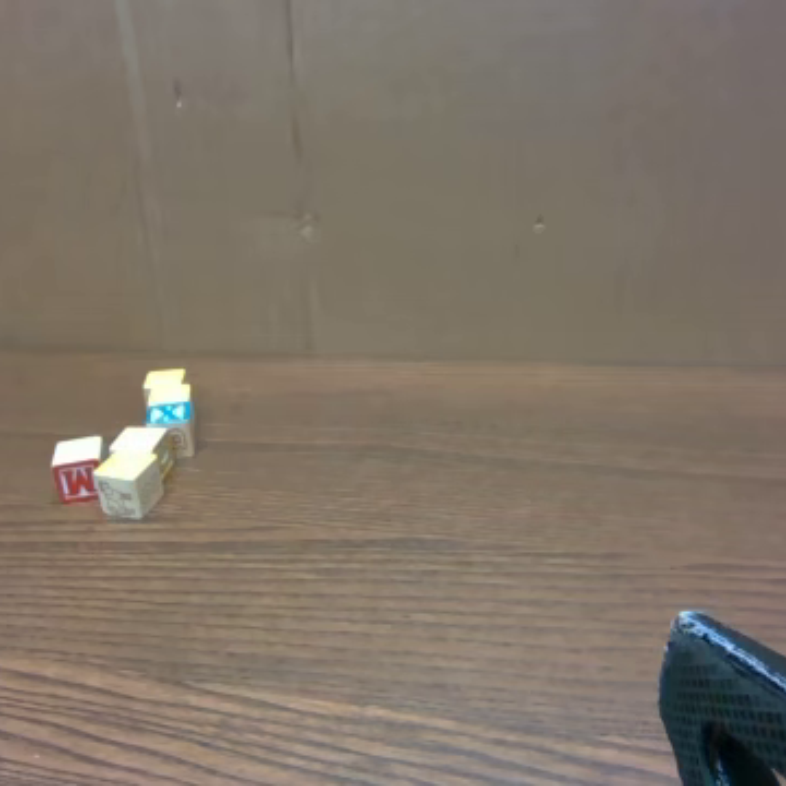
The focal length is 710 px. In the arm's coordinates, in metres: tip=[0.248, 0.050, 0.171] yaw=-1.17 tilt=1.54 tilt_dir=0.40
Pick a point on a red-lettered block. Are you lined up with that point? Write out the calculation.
Red-lettered block: pixel (75, 461)
Going straight down, the gripper lands: below the image
Gap right in the image ≈ -0.165 m
Gap up in the image ≈ 0.315 m
Image right, in the arm's axes = (cos(yaw), sin(yaw)) = (cos(-1.17), sin(-1.17)) = (0.390, -0.921)
Image up, in the arm's axes = (-sin(yaw), cos(yaw)) = (0.921, 0.390)
Move = gap right × image right + gap up × image up = -0.165 × (0.390, -0.921) + 0.315 × (0.921, 0.390) = (0.226, 0.275) m
Goal = tip + move = (0.248, 0.050) + (0.226, 0.275) = (0.474, 0.325) m
Length of the move = √(0.226² + 0.275²) = 0.356 m
Lined up (within 0.02 m)? 0.356 ≥ 0.02, so no
